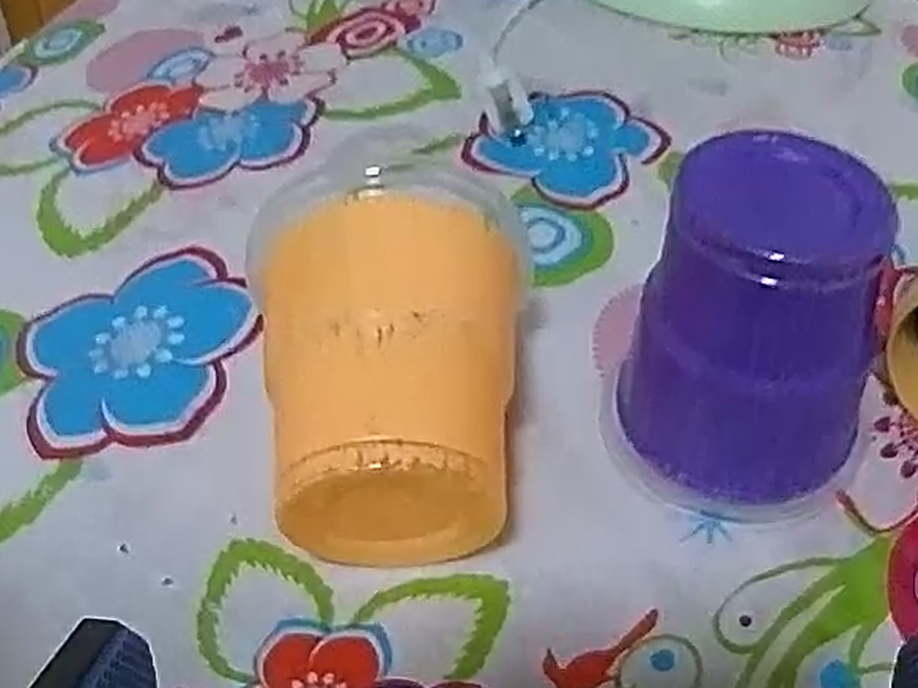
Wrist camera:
Determine whether the purple cup is wider than 2.6 centimetres.

Yep.

What is the true length of the purple cup, not its size in pixels?

9.4 centimetres.

Please tell me the depth of the purple cup as seen from the camera.

21.7 centimetres.

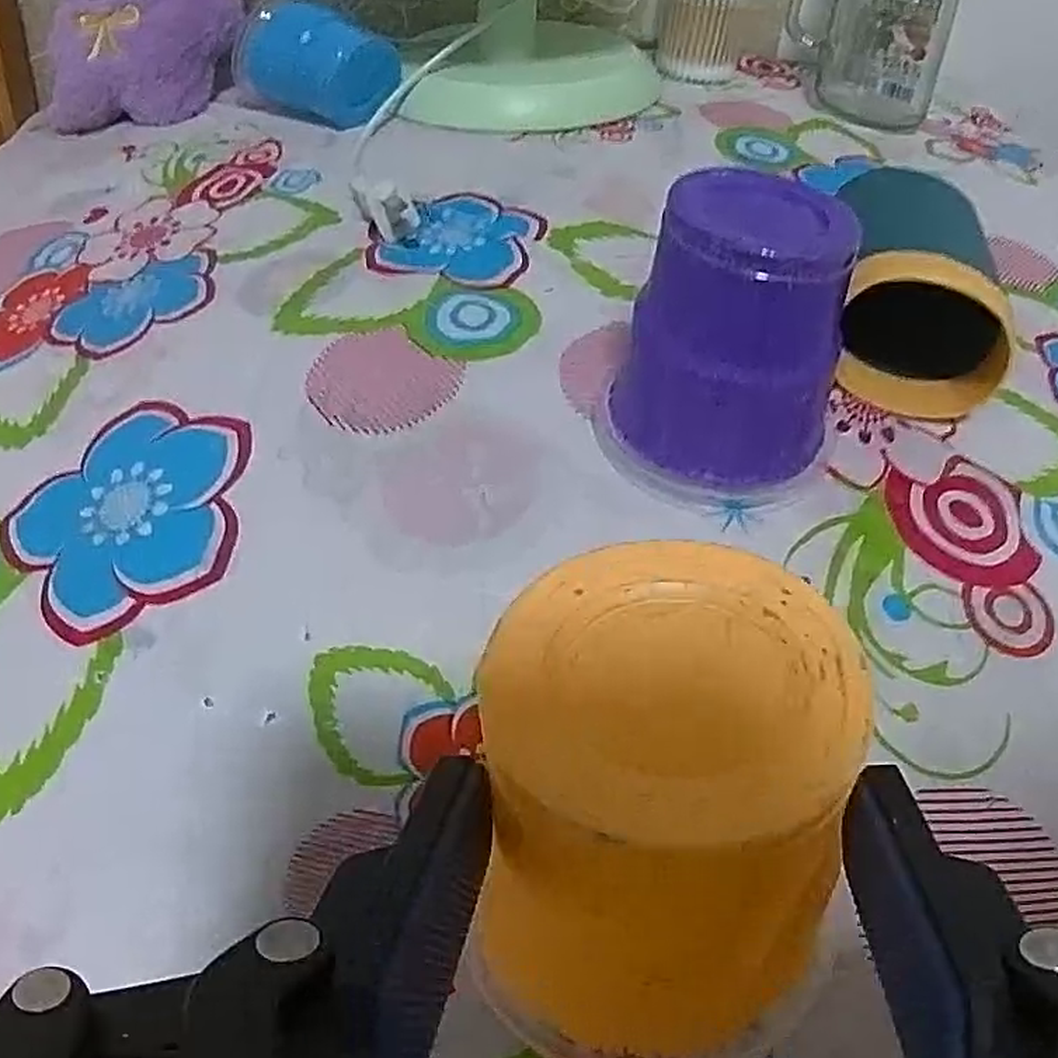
Please tell me the depth of the blue cup at (x=302, y=58) as seen from the camera.

37.8 centimetres.

